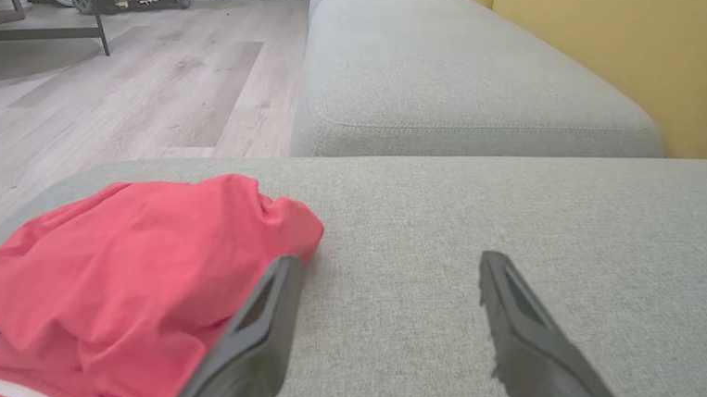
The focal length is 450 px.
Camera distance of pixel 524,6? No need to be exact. The z-distance from the camera to pixel 524,6 is 127 cm.
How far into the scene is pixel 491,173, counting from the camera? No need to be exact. The estimated depth of pixel 491,173 from the camera is 42 cm.
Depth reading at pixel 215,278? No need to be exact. The picture puts pixel 215,278 at a depth of 22 cm.
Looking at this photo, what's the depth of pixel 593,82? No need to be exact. In camera coordinates, pixel 593,82 has a depth of 76 cm.
